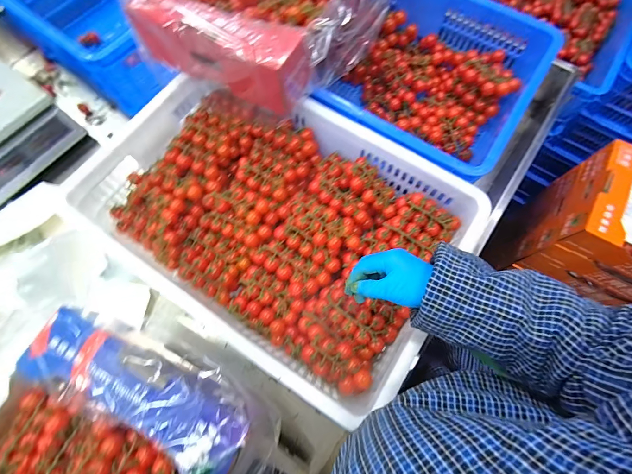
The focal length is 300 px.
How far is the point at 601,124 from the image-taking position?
904 mm

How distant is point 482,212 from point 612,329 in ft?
0.778

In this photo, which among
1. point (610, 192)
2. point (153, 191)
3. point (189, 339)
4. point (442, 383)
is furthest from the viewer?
point (610, 192)

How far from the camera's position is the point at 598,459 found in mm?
156

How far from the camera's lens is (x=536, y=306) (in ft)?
1.001

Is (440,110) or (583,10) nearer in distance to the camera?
(440,110)

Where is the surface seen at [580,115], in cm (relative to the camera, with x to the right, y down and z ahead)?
(81.1, -37.3, 91.3)

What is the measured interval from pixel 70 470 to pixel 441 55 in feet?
3.297

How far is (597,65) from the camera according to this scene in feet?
2.801

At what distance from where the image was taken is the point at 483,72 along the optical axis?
0.664 metres

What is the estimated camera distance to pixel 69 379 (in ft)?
1.223

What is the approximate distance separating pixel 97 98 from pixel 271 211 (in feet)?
2.019

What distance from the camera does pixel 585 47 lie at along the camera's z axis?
0.864m

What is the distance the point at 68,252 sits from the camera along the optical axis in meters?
0.608

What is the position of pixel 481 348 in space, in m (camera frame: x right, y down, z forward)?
(0.172, 0.116, 0.310)

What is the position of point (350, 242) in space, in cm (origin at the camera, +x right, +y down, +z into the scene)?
(6.1, 0.9, 52.9)

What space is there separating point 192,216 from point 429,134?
1.708 feet

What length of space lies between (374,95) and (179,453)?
761 mm

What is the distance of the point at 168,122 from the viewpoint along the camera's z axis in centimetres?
60.7

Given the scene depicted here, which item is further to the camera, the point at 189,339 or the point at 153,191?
the point at 189,339

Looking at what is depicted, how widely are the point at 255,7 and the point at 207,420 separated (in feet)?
2.064

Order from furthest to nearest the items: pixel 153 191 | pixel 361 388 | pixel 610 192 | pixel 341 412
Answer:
1. pixel 610 192
2. pixel 153 191
3. pixel 361 388
4. pixel 341 412

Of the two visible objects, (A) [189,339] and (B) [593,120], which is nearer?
(A) [189,339]
